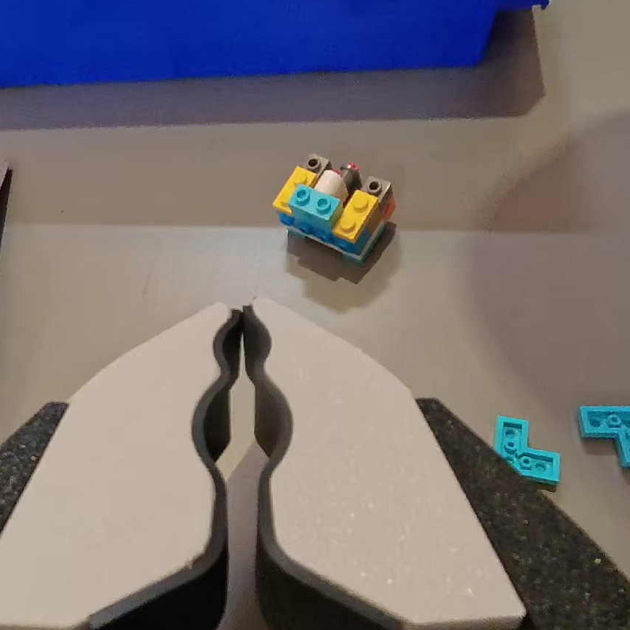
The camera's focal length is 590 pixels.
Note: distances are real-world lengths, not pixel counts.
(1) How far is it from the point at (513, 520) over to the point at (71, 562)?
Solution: Roughly 55 mm in a straight line.
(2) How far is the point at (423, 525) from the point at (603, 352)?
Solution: It comes to 131 mm.
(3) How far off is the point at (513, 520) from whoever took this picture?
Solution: The camera is 77 mm from the point at (513, 520).
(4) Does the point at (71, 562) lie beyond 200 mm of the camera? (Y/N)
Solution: N
